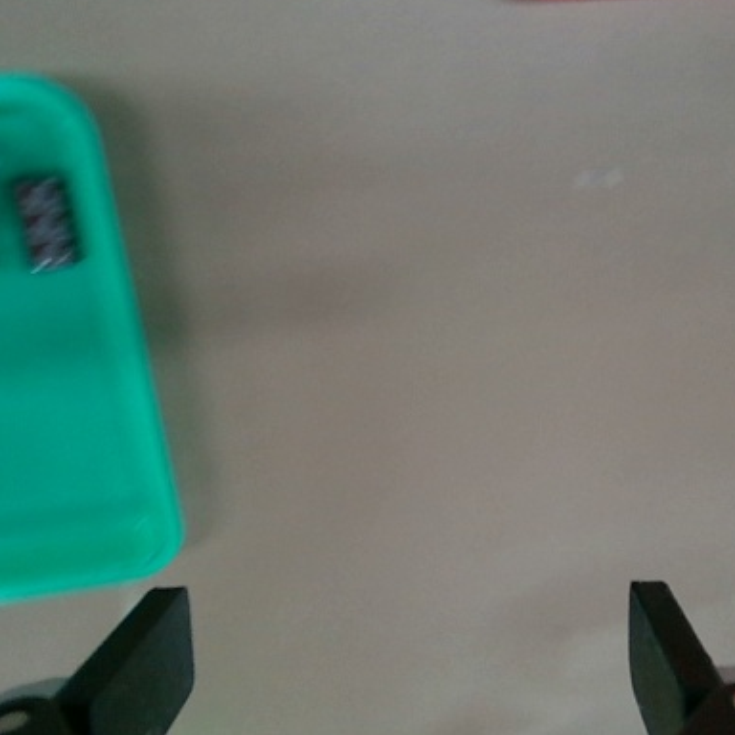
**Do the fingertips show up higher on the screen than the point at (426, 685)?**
Yes.

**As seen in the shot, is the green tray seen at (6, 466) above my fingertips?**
Yes.

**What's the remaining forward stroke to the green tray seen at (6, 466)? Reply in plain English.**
Looking down the gripper's axis, the fingertips are behind the green tray by 31.6 centimetres.

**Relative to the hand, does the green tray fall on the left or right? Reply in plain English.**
Compared with the jaws, the green tray is off to the left.

